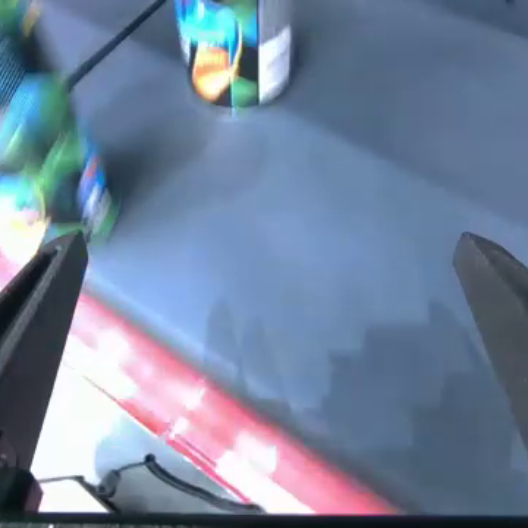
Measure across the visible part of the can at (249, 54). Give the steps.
Actual size ≈ 6.2 cm
Edges: (182, 54), (291, 54)
Size in pixels = 291 - 182 = 109 px
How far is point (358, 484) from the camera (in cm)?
19.6
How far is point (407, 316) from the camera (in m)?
0.23
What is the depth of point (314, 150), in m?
0.28
